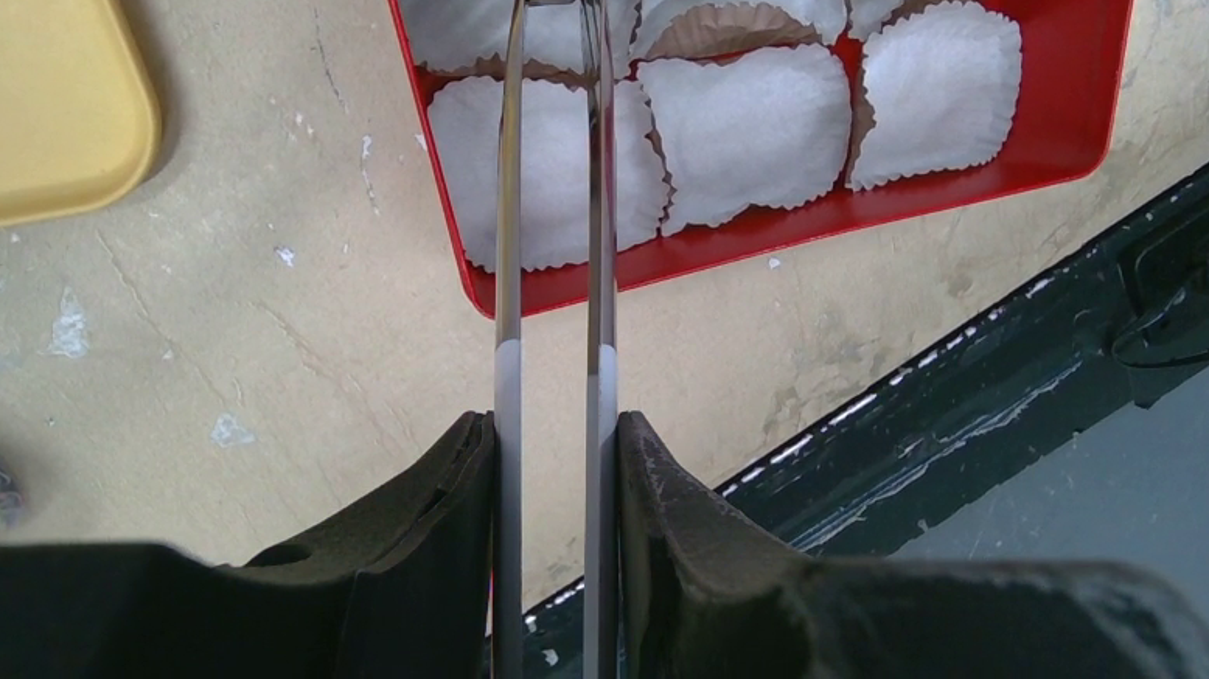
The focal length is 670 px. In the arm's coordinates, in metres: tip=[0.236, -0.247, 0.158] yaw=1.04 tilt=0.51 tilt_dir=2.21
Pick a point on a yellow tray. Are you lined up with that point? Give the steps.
Yellow tray: pixel (42, 107)
Going straight down, the gripper lands at: (503, 259)
Error right in the image ≈ -0.152 m
Error up in the image ≈ 0.060 m
Image right, in the arm's axes = (cos(yaw), sin(yaw)) = (cos(1.04), sin(1.04)) = (0.506, 0.862)
Image up, in the arm's axes = (-sin(yaw), cos(yaw)) = (-0.862, 0.506)
Move = error right · image right + error up · image up = -0.152 · (0.506, 0.862) + 0.060 · (-0.862, 0.506) = (-0.129, -0.101) m
Target = tip + move = (0.236, -0.247) + (-0.129, -0.101) = (0.107, -0.348) m
Distance to move = √((-0.129)² + (-0.101)²) = 0.164 m
Lined up (within 0.02 m)? 0.164 ≥ 0.02, so no
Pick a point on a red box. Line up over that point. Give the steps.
Red box: pixel (1071, 6)
Going straight down, the gripper lands at: (503, 259)
Error right in the image ≈ 0.214 m
Error up in the image ≈ 0.096 m
Image right, in the arm's axes = (cos(yaw), sin(yaw)) = (cos(1.04), sin(1.04)) = (0.506, 0.862)
Image up, in the arm's axes = (-sin(yaw), cos(yaw)) = (-0.862, 0.506)
Move = error right · image right + error up · image up = 0.214 · (0.506, 0.862) + 0.096 · (-0.862, 0.506) = (0.026, 0.233) m
Target = tip + move = (0.236, -0.247) + (0.026, 0.233) = (0.262, -0.014) m
Distance to move = √(0.026² + 0.233²) = 0.234 m
Lined up already (within 0.02 m)? 0.234 ≥ 0.02, so no
